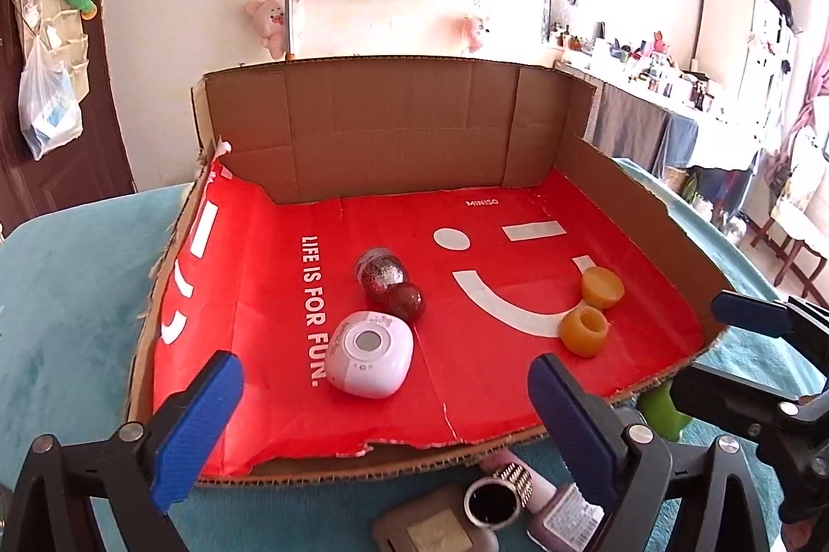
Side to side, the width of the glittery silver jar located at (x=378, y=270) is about 30 mm.
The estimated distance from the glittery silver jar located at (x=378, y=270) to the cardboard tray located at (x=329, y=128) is 147 mm.
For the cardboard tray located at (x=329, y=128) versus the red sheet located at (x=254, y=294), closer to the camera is the red sheet.
